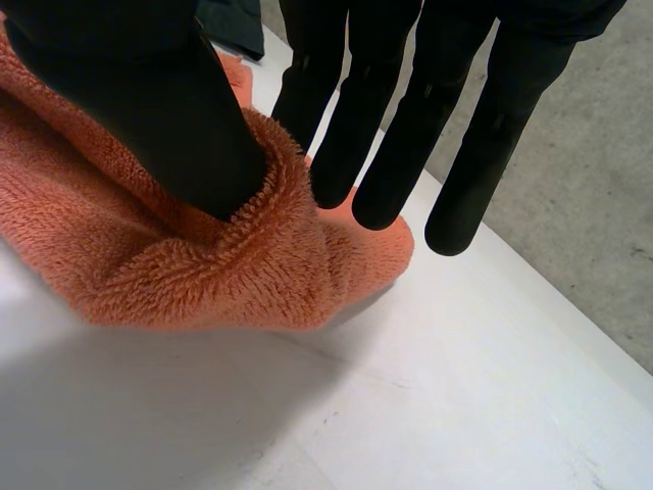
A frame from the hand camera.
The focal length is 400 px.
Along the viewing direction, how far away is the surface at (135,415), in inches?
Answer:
4.9 inches.
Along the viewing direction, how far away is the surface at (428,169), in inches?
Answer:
25.0 inches.
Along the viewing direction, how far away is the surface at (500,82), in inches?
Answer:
4.4 inches.
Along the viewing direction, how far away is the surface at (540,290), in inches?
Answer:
19.2 inches.
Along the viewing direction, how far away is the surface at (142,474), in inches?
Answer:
4.5 inches.
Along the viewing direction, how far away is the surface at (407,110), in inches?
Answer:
5.1 inches.
